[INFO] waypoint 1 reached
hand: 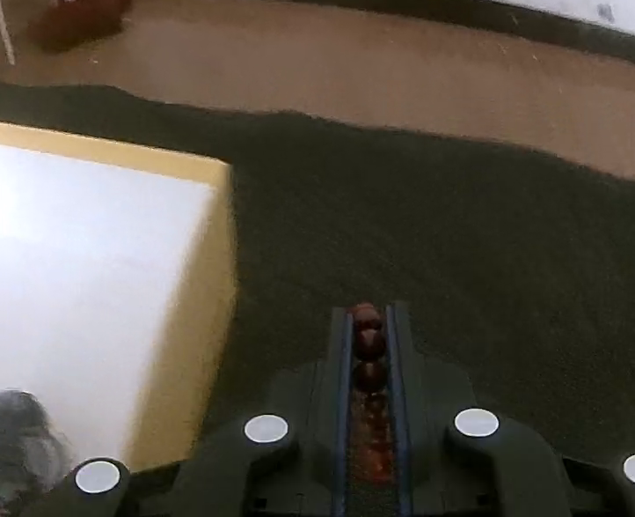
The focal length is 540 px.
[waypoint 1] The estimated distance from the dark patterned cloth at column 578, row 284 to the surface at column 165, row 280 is 283 mm.
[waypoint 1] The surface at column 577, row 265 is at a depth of 368 mm.
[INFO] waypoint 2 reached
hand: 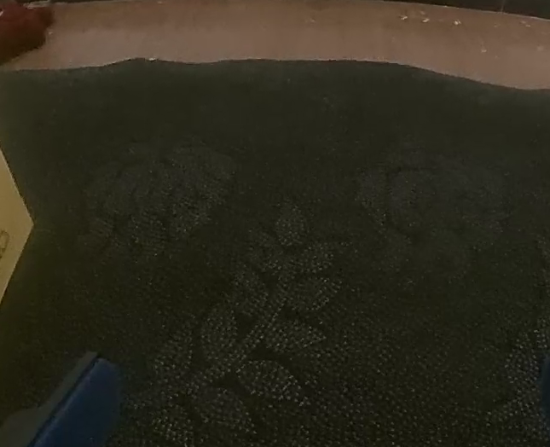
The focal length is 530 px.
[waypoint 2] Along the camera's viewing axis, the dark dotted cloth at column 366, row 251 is 274 mm out.
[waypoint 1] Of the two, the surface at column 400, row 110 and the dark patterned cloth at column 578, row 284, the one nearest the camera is the dark patterned cloth at column 578, row 284.
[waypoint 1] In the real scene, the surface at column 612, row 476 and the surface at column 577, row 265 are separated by 337 mm, point to point.
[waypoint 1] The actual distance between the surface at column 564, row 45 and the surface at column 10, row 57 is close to 1585 mm.
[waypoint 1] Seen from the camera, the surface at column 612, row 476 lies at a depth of 66 mm.
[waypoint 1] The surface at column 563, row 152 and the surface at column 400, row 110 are 398 mm apart.
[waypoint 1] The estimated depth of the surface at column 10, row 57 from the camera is 1158 mm.
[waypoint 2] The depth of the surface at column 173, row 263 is 271 mm.
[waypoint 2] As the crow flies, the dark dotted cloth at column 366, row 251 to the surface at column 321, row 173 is 63 mm.
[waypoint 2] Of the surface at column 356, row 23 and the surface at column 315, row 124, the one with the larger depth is the surface at column 356, row 23.
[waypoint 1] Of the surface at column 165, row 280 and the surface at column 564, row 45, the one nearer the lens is the surface at column 165, row 280.
